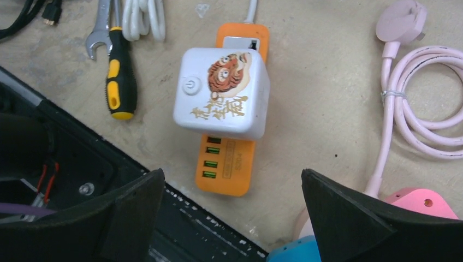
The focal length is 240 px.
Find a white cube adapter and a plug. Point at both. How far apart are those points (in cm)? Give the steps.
White cube adapter: pixel (220, 105), depth ≈ 15.2 cm
Plug: pixel (52, 12), depth ≈ 28.4 cm
Gap across the image ≈ 25.0 cm
Depth gap = 28.4 - 15.2 = 13.2 cm
Total distance = sqrt(gap across the image^2 + depth gap^2) = sqrt(25.0^2 + 13.2^2) = 28.3 cm
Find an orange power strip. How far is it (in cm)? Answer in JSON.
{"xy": [225, 158], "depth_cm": 20.6}
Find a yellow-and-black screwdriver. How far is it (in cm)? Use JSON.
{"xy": [121, 81], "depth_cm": 23.7}
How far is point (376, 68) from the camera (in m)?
0.23
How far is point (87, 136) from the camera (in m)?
0.26
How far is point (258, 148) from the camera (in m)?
0.24
